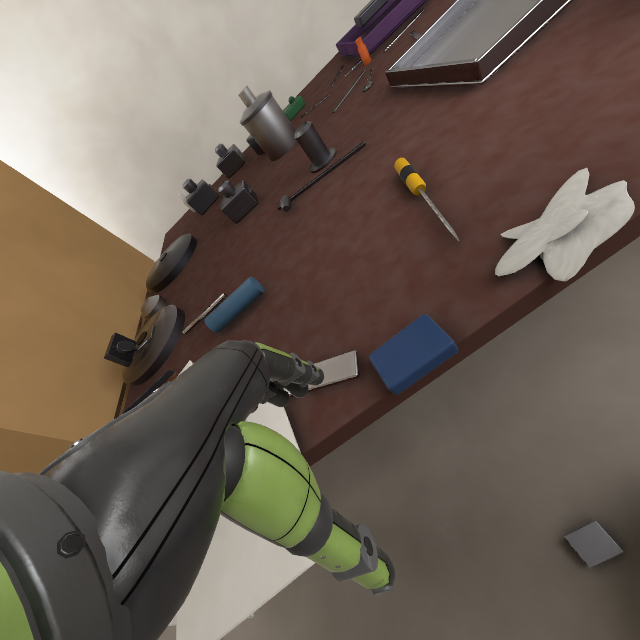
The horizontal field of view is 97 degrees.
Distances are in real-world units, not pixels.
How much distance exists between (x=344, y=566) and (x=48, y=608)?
104 millimetres

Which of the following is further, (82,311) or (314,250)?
(82,311)

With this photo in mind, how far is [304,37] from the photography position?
6.012ft

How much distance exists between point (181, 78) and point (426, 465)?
252.3cm

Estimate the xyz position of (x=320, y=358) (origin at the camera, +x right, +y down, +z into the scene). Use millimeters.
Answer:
(1, 73, 536)

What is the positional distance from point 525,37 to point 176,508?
3.375ft

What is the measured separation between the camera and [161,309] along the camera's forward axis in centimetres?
111.6

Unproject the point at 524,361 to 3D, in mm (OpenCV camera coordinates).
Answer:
(754, 153, 1039)

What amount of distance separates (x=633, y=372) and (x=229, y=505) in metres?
1.253

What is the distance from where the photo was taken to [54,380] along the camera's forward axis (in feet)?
3.282

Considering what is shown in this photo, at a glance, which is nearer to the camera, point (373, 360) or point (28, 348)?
point (373, 360)

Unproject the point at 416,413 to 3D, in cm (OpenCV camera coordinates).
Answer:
(40.1, 38.9, 117.2)

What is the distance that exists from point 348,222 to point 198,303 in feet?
2.074

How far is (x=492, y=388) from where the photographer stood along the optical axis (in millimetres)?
1056

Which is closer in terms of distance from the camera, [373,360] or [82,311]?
[373,360]

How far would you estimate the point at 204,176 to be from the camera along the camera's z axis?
212.7 cm

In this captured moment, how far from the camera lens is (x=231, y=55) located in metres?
1.777

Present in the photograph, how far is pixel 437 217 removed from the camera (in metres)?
0.543

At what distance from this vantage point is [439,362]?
15.24 inches

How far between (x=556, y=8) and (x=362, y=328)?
2.787 feet

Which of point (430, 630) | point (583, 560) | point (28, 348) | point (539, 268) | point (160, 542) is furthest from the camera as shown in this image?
point (28, 348)

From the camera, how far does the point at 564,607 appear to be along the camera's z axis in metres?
0.717

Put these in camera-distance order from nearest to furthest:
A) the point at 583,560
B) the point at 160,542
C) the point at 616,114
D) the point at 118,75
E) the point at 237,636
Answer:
the point at 160,542
the point at 616,114
the point at 583,560
the point at 237,636
the point at 118,75
